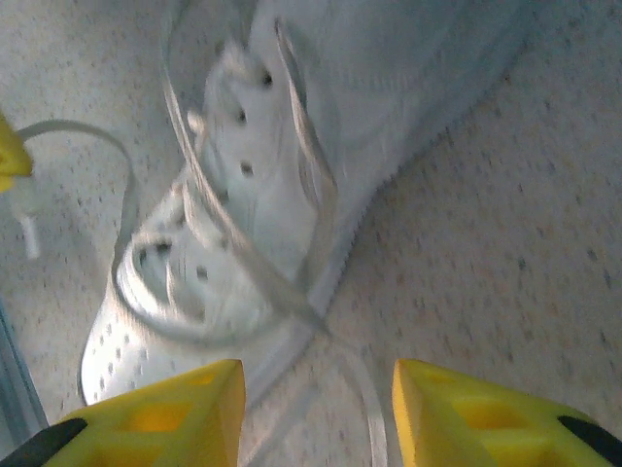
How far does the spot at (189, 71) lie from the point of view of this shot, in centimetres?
approximately 25.0 centimetres
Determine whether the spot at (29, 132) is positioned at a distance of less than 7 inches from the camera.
no
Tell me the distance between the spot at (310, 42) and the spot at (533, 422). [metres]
approximately 0.096 metres
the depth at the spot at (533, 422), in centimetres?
approximately 6.2 centimetres
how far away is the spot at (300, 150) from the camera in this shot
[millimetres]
approximately 113 millimetres
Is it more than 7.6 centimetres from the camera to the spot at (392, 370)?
yes
